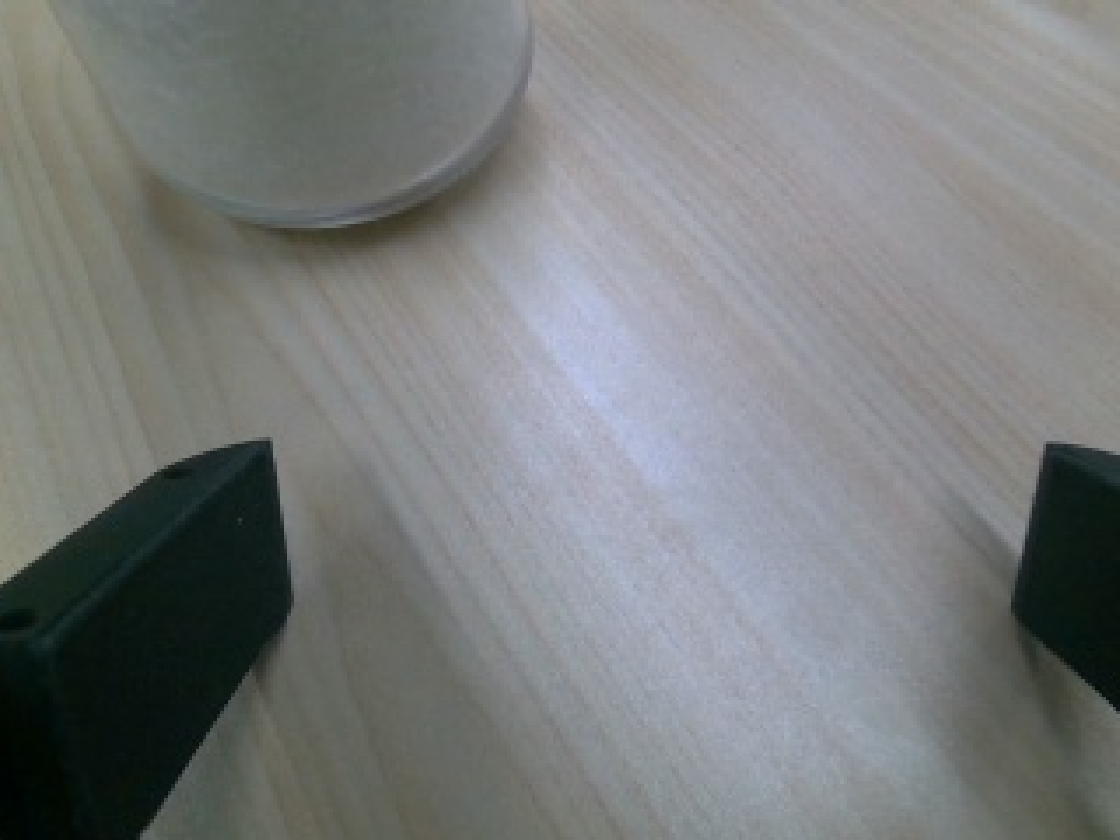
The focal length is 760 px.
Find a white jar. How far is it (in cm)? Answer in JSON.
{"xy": [309, 110], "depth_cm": 14.4}
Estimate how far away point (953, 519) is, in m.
0.147
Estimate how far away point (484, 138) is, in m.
0.174
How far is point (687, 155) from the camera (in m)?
0.191
